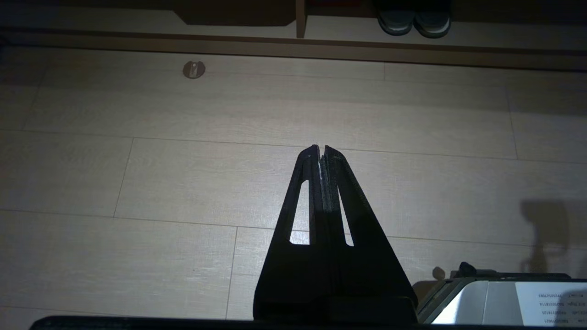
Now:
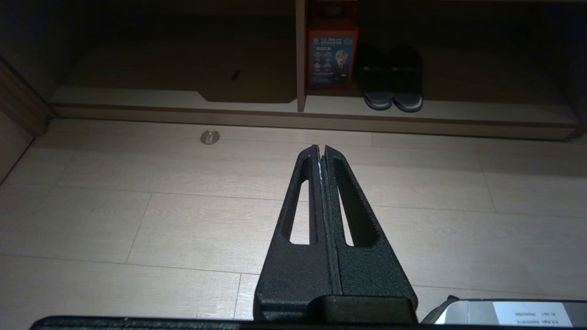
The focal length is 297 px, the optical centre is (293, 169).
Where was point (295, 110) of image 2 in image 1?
[294, 35]
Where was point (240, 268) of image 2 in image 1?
[236, 221]
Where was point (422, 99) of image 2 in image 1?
[450, 20]
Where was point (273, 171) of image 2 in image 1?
[268, 110]
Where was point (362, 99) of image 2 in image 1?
[376, 20]
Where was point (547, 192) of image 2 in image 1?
[580, 136]
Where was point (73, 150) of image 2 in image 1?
[36, 87]
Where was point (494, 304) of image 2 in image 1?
[516, 285]
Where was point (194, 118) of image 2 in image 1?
[172, 45]
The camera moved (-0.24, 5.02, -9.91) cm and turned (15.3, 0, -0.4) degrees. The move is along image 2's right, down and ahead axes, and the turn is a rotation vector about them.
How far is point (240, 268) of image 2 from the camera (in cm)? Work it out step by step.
Same point in image 1: (236, 221)
Lens distortion: small
Without the rotation = (236, 221) rotated by (-15.3, 0, 0.4) degrees = (230, 308)
Shift in y = 308 - 268 = 40 px
Pixels from centre = 308 - 169 = 139 px
Depth = (focal length × move down - pixels from centre × move ahead) / shift = (297 × 5.02 - 139 × (-9.91)) / 40 = (1490.94 - (-1377.49)) / 40 = 2868.43 / 40 = 71.7 cm
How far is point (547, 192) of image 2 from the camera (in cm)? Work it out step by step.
Same point in image 1: (580, 136)
Lens distortion: small
Without the rotation = (580, 136) rotated by (-15.3, 0, 0.4) degrees = (582, 218)
Shift in x = 582 - 547 = 35 px
Pixels from centre = 582 - 293 = 289 px
Depth = (focal length × move right - pixels from centre × move ahead) / shift = (297 × (-0.24) - 289 × (-9.91)) / 35 = (-71.28 - (-2863.99)) / 35 = 2792.71 / 35 = 79.8 cm
